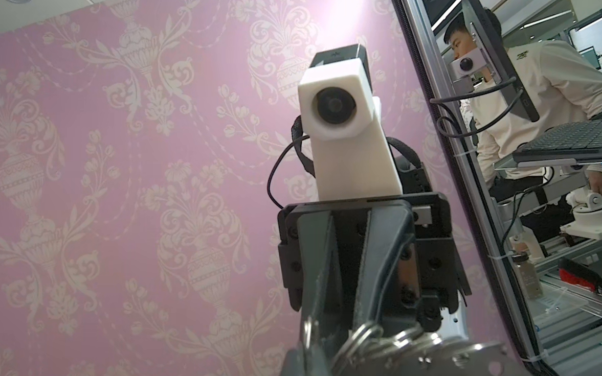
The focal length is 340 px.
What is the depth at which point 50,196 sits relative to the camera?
664mm

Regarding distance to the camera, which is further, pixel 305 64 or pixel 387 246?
pixel 305 64

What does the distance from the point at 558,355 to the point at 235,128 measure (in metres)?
0.769

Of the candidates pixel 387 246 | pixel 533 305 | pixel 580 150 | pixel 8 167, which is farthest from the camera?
pixel 533 305

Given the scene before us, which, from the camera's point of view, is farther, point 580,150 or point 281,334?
point 281,334

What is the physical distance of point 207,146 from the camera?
0.675m

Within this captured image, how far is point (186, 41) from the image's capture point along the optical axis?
0.672 metres

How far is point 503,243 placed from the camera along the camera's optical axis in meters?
0.659

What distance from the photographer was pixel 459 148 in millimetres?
660

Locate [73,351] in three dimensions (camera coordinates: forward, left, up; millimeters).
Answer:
(667, 425, -284)

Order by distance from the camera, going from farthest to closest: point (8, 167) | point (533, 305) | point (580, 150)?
point (533, 305), point (8, 167), point (580, 150)

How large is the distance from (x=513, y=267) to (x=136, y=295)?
72.3 centimetres

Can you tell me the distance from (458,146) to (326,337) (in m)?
0.606

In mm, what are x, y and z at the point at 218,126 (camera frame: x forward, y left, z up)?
(676, 162, 115)

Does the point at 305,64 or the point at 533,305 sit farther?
the point at 533,305

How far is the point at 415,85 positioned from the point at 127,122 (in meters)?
0.574

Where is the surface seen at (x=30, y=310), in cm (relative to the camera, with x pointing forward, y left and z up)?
(66.3, 50.3, -21.3)

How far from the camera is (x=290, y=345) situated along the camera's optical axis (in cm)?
68.5

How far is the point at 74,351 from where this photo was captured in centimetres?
66.7

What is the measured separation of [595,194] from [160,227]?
128.4cm

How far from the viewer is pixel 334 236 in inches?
7.49

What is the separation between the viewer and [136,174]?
26.41 inches

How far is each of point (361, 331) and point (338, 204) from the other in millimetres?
86
